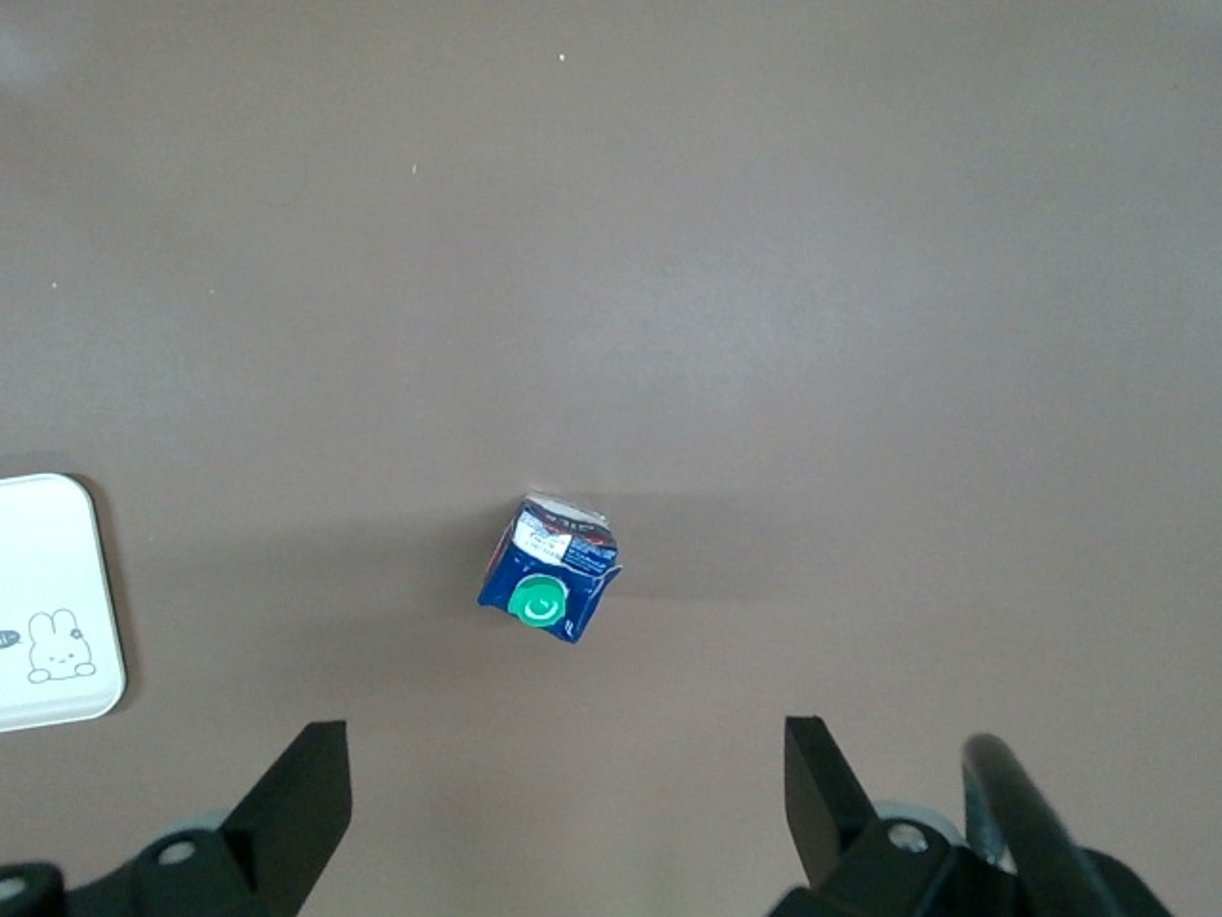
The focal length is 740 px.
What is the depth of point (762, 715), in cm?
67.1
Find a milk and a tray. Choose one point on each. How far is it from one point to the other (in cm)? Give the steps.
Milk: pixel (548, 593), depth ≈ 44.9 cm
Tray: pixel (48, 612), depth ≈ 64.8 cm
Gap in the image plane ≈ 46.5 cm
Depth gap = 64.8 - 44.9 = 19.9 cm
Distance = √(gap in the image plane² + depth gap²) = √(46.5² + 19.9²) = 50.6 cm
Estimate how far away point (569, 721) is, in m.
0.670
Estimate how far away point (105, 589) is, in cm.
64.7
